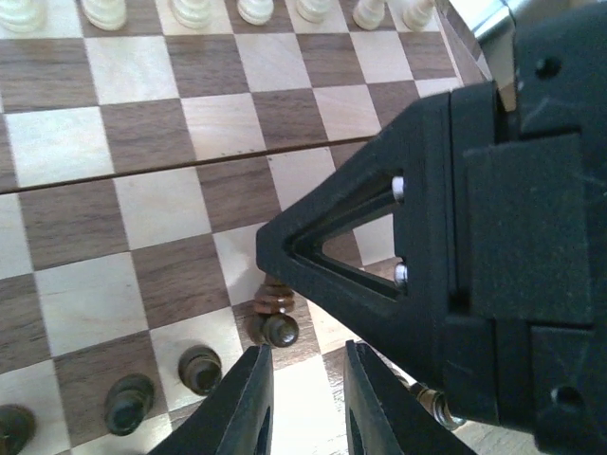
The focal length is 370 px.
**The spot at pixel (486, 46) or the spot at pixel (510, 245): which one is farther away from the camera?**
The spot at pixel (486, 46) is further away.

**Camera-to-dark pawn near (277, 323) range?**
Depth: 13.0 cm.

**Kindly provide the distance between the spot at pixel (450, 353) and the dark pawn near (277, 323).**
My estimate is 7.4 cm.

